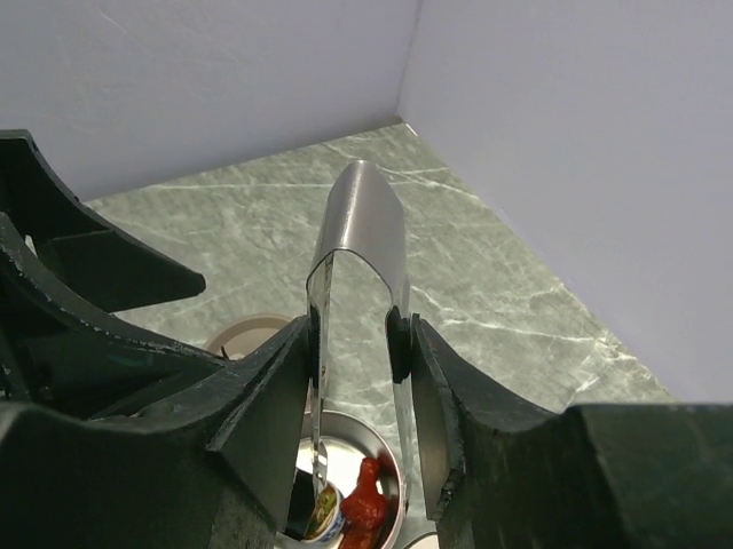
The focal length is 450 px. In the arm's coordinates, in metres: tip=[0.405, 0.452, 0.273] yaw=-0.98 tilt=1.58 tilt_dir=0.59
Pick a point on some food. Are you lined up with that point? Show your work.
Food: pixel (364, 508)
Spot straight below the gripper: (329, 496)
Error right in the picture ≈ 0.024 m
Error up in the picture ≈ -0.009 m
Picture right, in the arm's axes = (cos(yaw), sin(yaw)) = (cos(-0.98), sin(-0.98)) = (0.557, -0.830)
Picture up, in the arm's axes = (-sin(yaw), cos(yaw)) = (0.830, 0.557)
Move = error right × picture right + error up × picture up = 0.024 × (0.557, -0.830) + (-0.009) × (0.830, 0.557) = (0.006, -0.025) m
New position = tip + move = (0.405, 0.452) + (0.006, -0.025) = (0.411, 0.427) m
Length of the move = √(0.006² + (-0.025)²) = 0.026 m
Lined up (within 0.02 m)? 0.026 ≥ 0.02, so no
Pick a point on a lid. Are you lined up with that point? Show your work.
Lid: pixel (245, 334)
Spot straight below the gripper: (329, 496)
Error right in the picture ≈ -0.086 m
Error up in the picture ≈ 0.142 m
Picture right, in the arm's axes = (cos(yaw), sin(yaw)) = (cos(-0.98), sin(-0.98)) = (0.557, -0.830)
Picture up, in the arm's axes = (-sin(yaw), cos(yaw)) = (0.830, 0.557)
Move = error right × picture right + error up × picture up = -0.086 × (0.557, -0.830) + 0.142 × (0.830, 0.557) = (0.070, 0.150) m
New position = tip + move = (0.405, 0.452) + (0.070, 0.150) = (0.475, 0.602) m
Length of the move = √(0.070² + 0.150²) = 0.166 m
Lined up (within 0.02 m)? 0.166 ≥ 0.02, so no
